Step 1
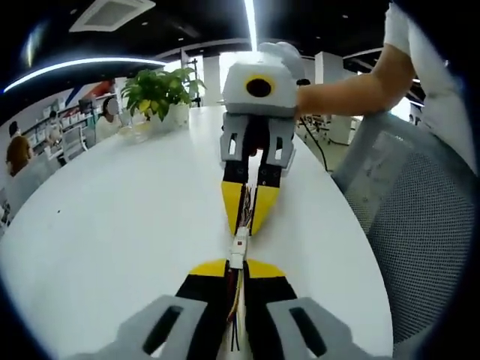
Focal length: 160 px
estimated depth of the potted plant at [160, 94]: 49.9 cm
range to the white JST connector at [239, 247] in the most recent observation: 13.2 cm
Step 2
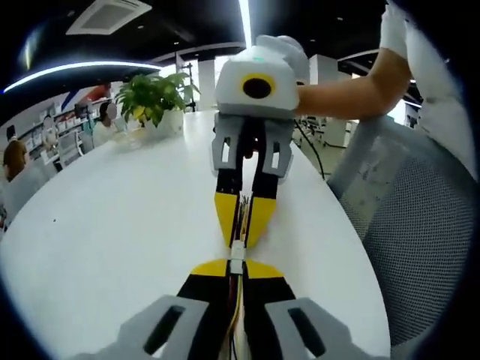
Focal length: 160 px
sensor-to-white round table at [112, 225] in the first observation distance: 17.8 cm
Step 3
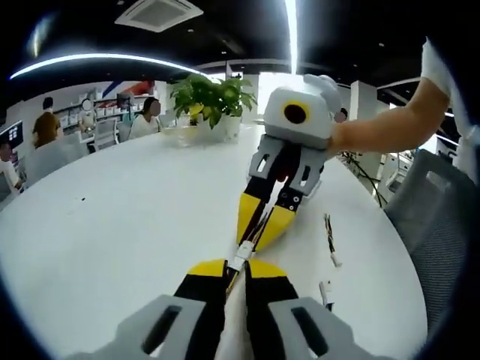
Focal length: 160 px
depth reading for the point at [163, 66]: 377.4 cm
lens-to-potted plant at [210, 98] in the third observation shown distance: 54.2 cm
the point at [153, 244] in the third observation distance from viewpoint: 15.3 cm
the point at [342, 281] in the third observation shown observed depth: 11.1 cm
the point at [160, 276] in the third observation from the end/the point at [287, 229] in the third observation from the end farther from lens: the point at [287, 229] in the third observation from the end
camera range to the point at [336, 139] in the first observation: 318.2 cm
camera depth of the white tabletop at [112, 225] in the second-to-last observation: 18.9 cm
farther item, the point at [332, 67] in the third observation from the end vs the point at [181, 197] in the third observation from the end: the point at [332, 67] in the third observation from the end
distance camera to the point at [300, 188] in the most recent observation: 15.0 cm
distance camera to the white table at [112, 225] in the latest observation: 16.7 cm
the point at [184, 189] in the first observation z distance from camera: 25.3 cm
